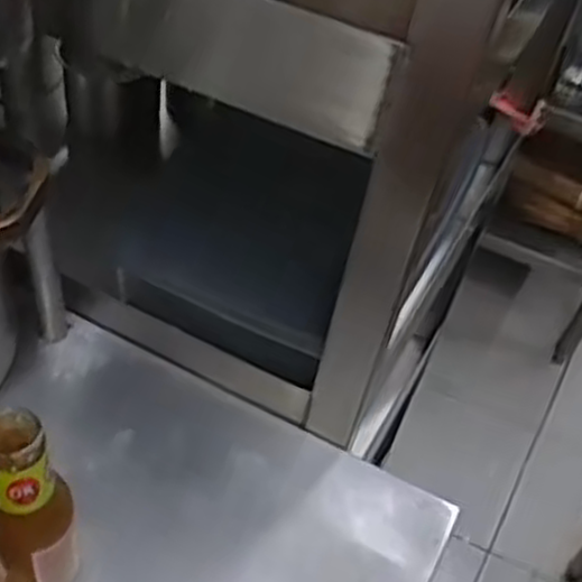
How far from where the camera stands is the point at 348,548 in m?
0.674

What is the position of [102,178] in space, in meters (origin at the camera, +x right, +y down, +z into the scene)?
(-0.218, -0.128, 1.000)

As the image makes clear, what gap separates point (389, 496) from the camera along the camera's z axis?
704 mm

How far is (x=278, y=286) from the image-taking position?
2.324 ft

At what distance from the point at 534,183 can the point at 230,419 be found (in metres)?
1.330

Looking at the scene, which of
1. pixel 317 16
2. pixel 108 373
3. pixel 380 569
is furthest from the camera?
pixel 108 373

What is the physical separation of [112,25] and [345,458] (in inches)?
14.96

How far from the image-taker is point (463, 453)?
1.867 meters

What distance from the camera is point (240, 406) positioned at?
0.738 m

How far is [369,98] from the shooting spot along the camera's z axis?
51.2 cm

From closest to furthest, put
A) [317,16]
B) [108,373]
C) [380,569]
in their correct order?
[317,16] < [380,569] < [108,373]

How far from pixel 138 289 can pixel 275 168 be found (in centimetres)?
27.7

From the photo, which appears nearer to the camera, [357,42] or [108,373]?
[357,42]

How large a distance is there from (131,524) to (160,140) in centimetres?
48.0

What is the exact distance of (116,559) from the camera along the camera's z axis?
63.1 centimetres

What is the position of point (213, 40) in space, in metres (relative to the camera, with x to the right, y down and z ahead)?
(-0.047, -0.146, 0.527)

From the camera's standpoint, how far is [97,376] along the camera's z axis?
734 mm

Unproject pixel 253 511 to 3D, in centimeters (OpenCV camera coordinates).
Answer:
(-2.9, 17.4, 68.1)

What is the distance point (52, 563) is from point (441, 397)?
4.627 feet

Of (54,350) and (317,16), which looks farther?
(54,350)

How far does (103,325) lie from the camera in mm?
773

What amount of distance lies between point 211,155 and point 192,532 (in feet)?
1.509

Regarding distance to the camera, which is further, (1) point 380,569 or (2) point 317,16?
(1) point 380,569
